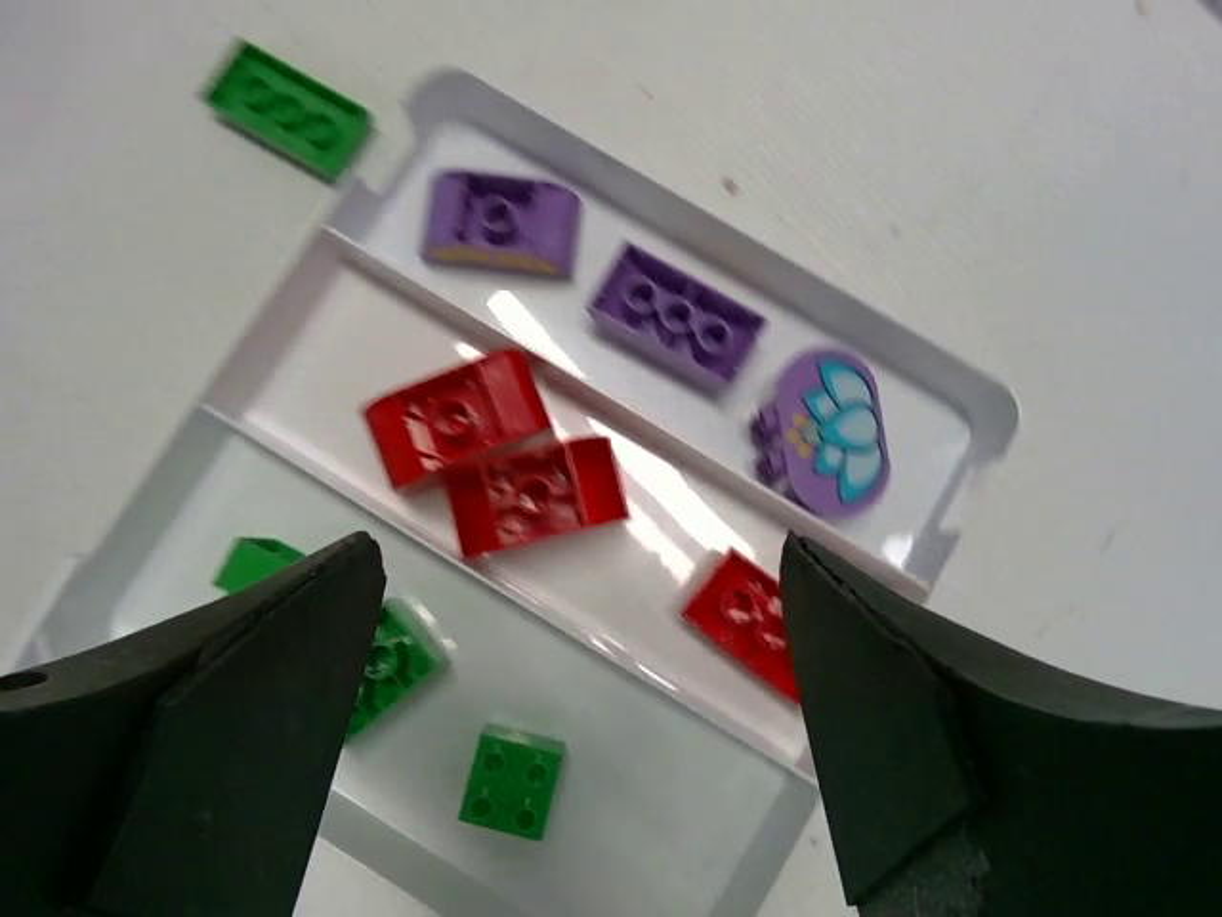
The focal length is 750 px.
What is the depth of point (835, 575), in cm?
11.9
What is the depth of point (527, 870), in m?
0.282
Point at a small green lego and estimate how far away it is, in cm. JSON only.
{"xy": [256, 558], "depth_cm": 26.3}
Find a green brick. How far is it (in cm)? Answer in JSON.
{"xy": [516, 772], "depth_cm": 26.7}
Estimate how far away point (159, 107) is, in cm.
31.8
